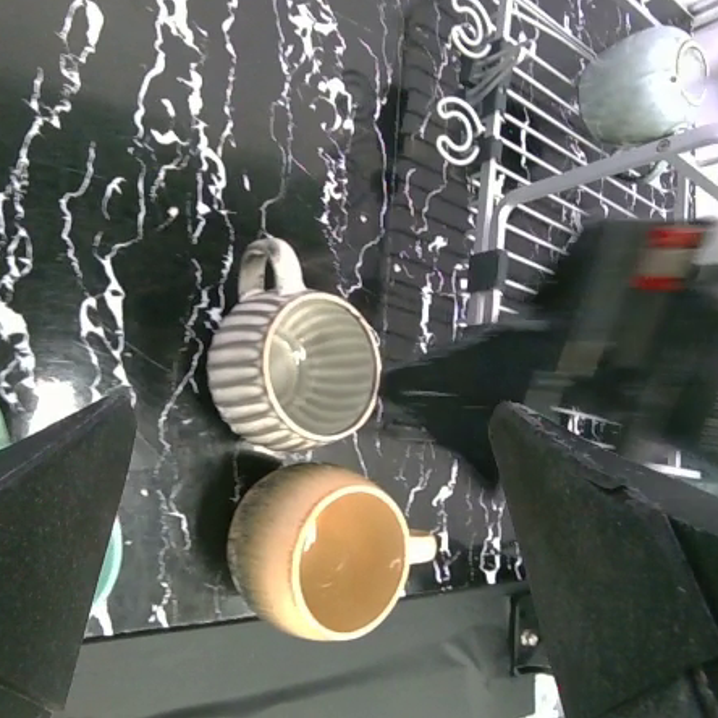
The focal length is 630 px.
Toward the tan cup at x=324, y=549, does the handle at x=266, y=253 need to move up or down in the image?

Down

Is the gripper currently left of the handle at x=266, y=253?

No

